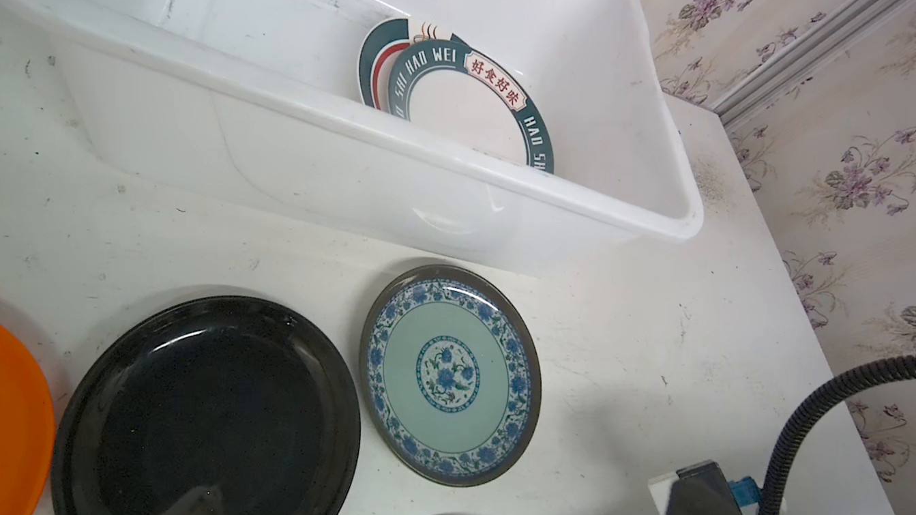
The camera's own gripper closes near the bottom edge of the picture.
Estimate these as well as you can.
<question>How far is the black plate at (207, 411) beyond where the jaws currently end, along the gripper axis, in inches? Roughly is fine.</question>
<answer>approx. 5 in</answer>
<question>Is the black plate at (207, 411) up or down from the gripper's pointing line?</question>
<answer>down</answer>
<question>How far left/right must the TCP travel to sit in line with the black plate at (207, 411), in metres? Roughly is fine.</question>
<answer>0.14 m to the left</answer>
